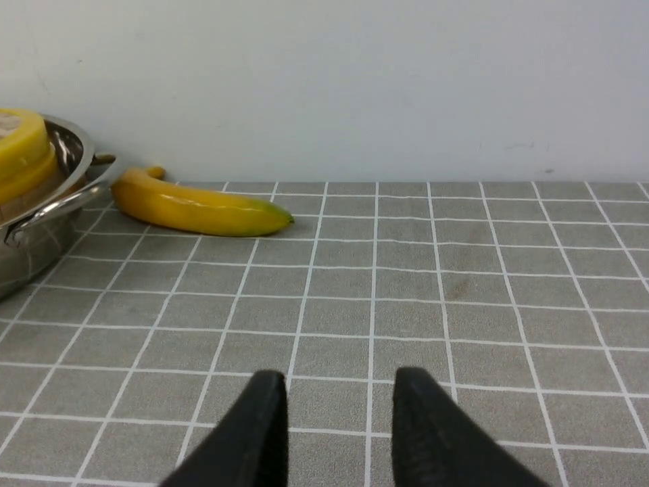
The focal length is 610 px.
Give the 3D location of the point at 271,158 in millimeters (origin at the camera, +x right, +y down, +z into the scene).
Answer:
(-52, -83, 603)

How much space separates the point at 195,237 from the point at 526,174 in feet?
1.035

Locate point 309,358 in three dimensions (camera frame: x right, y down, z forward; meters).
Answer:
(-0.009, 0.072, 0.379)

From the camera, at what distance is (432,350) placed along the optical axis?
381mm

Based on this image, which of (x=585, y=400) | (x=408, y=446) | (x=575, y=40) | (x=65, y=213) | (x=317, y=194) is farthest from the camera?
(x=317, y=194)

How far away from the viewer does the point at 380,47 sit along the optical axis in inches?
20.97

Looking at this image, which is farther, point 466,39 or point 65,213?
point 466,39

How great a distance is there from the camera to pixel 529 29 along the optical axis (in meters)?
0.514

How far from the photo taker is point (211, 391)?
14.06 inches

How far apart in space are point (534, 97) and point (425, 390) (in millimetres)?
498

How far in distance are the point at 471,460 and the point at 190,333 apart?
344mm

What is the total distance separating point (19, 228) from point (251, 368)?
7.03 inches

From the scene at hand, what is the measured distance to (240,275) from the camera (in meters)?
0.463

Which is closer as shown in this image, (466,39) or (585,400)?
(585,400)

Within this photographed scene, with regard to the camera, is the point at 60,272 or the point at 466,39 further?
the point at 466,39

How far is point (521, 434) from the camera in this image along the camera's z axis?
321mm

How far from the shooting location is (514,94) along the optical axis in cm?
54.6

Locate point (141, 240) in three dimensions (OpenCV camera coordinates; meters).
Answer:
(-0.153, -0.003, 0.514)

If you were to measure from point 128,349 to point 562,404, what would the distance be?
26.4 cm

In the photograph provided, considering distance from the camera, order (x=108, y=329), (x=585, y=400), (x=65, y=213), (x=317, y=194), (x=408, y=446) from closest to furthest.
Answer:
1. (x=408, y=446)
2. (x=585, y=400)
3. (x=108, y=329)
4. (x=65, y=213)
5. (x=317, y=194)

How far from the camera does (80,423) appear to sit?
1.118 feet

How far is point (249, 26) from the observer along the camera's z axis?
53.3cm

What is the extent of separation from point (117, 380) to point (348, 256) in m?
0.196
